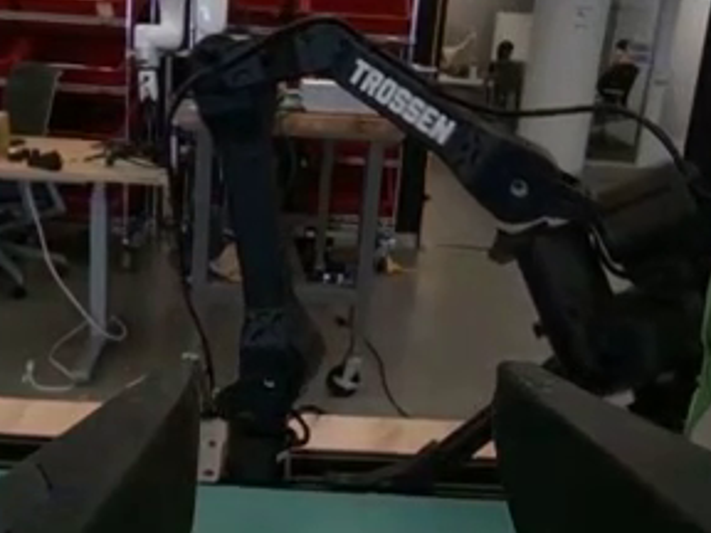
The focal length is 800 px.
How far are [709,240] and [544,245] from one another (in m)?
0.126

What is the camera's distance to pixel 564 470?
8.8 centimetres

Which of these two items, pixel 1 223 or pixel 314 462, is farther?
pixel 1 223

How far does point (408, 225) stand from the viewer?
4.820m

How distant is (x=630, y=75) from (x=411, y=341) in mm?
2866

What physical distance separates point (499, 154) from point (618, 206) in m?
0.092

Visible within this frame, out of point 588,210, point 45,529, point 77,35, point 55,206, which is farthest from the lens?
point 77,35

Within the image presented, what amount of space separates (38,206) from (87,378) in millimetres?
927

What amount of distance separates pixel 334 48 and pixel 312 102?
2.097 metres

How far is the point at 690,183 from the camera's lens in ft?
1.933

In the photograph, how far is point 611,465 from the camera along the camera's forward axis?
0.258 ft

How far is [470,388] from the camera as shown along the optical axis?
3092 millimetres

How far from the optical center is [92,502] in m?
0.064

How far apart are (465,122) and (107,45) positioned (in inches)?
144.61

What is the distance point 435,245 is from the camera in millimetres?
4943

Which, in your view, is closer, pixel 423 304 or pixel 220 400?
pixel 220 400

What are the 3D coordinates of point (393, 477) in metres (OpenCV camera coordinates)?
(0.033, 0.194, 0.741)

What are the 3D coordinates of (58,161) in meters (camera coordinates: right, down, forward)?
(-1.066, -0.376, 2.773)

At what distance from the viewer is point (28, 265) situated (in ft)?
12.391

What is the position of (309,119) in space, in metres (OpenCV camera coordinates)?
(-0.156, -0.485, 2.635)

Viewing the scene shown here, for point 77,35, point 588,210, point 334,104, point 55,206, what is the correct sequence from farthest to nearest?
point 77,35, point 55,206, point 334,104, point 588,210

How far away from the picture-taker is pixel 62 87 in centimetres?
366.9
